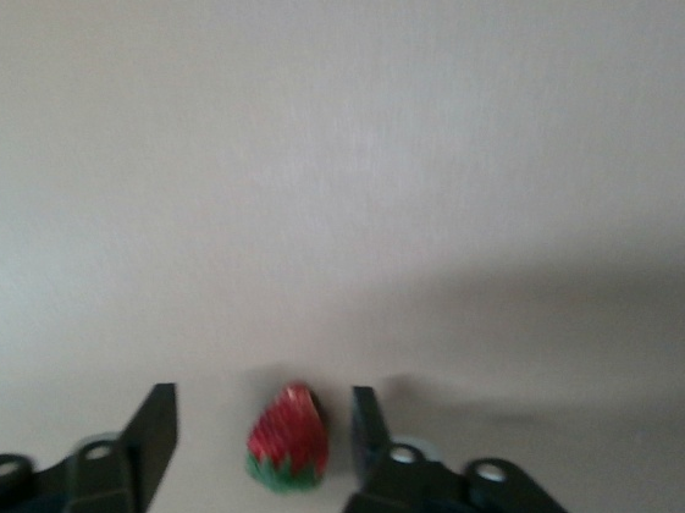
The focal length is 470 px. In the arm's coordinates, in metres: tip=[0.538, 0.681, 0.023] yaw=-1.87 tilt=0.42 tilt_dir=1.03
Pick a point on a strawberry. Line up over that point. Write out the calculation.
Strawberry: at (287, 441)
Going straight down, the gripper lands at: (297, 383)
Offset right in the image ≈ 0.002 m
Offset up in the image ≈ -0.017 m
Image right, in the arm's axes = (cos(yaw), sin(yaw)) = (cos(-1.87), sin(-1.87)) = (-0.295, -0.956)
Image up, in the arm's axes = (-sin(yaw), cos(yaw)) = (0.956, -0.295)
Move = offset right × image right + offset up × image up = 0.002 × (-0.295, -0.956) + (-0.017) × (0.956, -0.295) = (-0.017, 0.003) m
New position = tip + move = (0.538, 0.681) + (-0.017, 0.003) = (0.521, 0.684) m
Length of the move = √((-0.017)² + 0.003²) = 0.017 m
Lined up before the move (within 0.02 m)? 0.017 < 0.02, so yes
